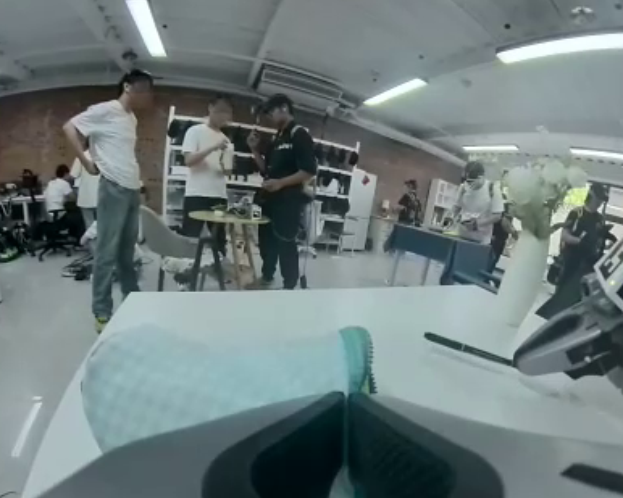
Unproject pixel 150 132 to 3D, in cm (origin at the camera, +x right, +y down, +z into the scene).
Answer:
(-258.0, -188.8, 348.2)

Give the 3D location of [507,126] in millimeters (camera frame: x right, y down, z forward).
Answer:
(3250, -2221, 3214)

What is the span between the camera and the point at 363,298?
0.43m

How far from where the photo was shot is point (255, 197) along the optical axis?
146.40 inches

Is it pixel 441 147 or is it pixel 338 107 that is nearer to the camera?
pixel 338 107

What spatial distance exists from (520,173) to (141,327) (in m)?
0.61

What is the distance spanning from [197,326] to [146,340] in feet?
0.21

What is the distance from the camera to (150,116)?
342.1 cm

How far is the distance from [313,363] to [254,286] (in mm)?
1975

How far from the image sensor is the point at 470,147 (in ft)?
13.78

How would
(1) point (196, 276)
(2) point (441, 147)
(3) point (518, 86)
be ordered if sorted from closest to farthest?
(1) point (196, 276) → (3) point (518, 86) → (2) point (441, 147)

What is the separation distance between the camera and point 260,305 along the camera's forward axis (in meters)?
0.36

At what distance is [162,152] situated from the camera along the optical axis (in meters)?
3.61

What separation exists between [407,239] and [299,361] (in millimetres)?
2308

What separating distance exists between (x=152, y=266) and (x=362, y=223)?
3.39 metres

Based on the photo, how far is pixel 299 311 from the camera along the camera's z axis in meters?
0.36

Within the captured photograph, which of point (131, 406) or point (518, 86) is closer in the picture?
point (131, 406)

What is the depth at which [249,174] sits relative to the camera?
3.63m

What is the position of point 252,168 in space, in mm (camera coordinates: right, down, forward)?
(-890, -1215, 3621)

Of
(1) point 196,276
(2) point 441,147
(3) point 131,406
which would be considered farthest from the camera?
(2) point 441,147

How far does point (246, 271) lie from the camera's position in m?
1.98

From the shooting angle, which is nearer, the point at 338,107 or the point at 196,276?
the point at 196,276

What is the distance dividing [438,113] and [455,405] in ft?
16.23
